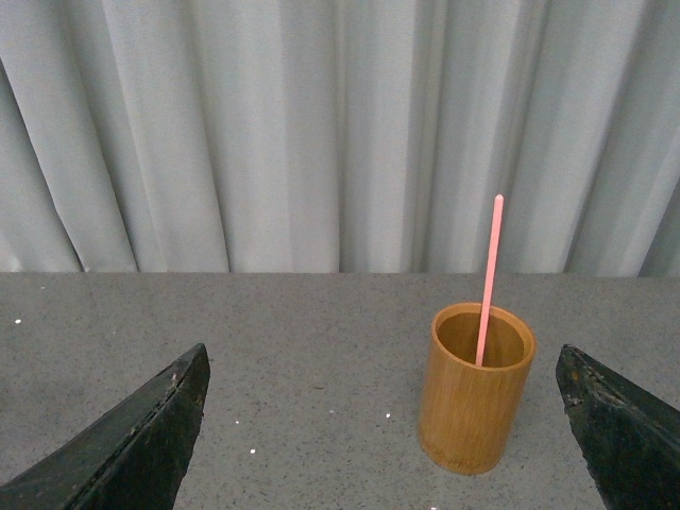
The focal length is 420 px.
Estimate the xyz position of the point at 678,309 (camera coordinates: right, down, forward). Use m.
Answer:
(0.464, 0.069, 0.575)

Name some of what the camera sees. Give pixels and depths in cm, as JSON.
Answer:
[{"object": "round bamboo holder", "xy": [475, 402], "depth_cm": 32.4}, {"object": "single pink chopstick", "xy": [488, 278], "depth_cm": 36.2}]

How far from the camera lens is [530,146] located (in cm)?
61.0

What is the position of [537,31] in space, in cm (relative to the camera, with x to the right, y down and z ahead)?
(25.0, -29.1, 53.3)

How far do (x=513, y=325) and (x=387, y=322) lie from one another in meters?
0.22

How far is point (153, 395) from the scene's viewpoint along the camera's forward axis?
7.9 cm

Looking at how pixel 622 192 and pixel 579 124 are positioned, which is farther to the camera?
pixel 622 192

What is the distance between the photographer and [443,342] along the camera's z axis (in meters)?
0.37

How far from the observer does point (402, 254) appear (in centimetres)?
64.6

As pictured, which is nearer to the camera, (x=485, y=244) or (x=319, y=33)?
(x=319, y=33)

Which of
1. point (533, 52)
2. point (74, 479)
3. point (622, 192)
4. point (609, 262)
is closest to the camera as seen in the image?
point (74, 479)

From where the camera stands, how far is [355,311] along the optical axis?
1.869ft

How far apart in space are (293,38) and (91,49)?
25.5 cm

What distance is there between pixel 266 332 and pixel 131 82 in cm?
34.0

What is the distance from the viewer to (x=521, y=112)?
1.920 ft

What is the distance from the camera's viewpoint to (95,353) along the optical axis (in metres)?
0.50

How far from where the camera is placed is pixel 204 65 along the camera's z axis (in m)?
0.53

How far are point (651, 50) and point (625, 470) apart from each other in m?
0.64
